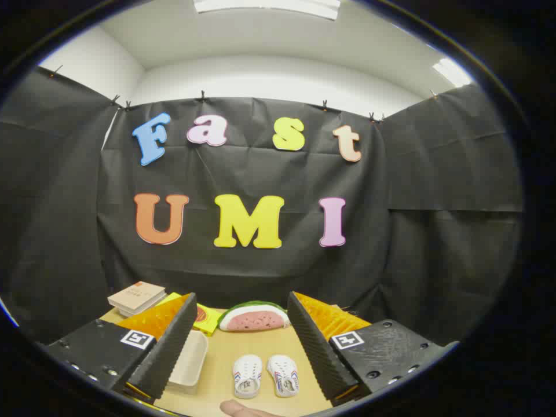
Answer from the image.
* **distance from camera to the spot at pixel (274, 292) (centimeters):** 91
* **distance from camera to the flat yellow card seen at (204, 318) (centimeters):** 57
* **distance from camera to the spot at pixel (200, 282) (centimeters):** 84
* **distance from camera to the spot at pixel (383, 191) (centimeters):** 108
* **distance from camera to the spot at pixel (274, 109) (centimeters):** 105
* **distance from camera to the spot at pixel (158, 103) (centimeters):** 88
